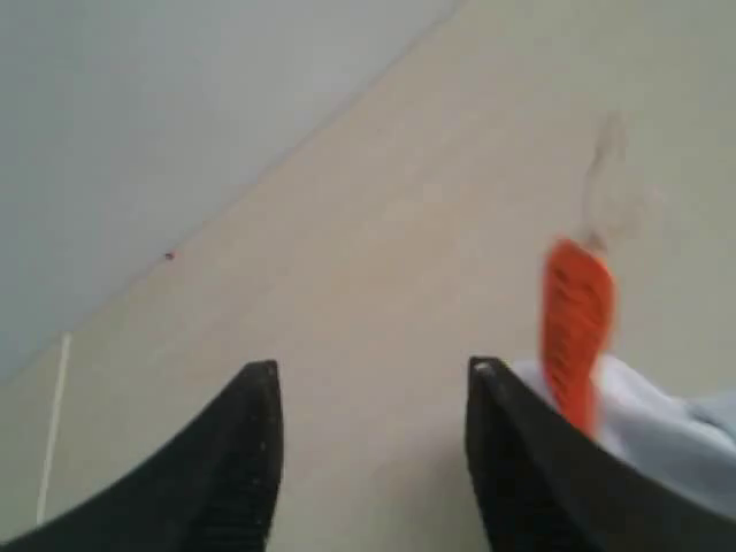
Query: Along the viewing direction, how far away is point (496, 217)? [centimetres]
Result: about 25.5 centimetres
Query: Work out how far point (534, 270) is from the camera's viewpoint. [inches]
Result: about 9.1 inches
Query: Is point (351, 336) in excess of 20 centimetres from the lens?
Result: yes
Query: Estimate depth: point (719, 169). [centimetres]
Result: about 20.5 centimetres
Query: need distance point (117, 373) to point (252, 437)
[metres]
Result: about 0.308 metres
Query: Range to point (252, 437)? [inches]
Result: about 4.3 inches
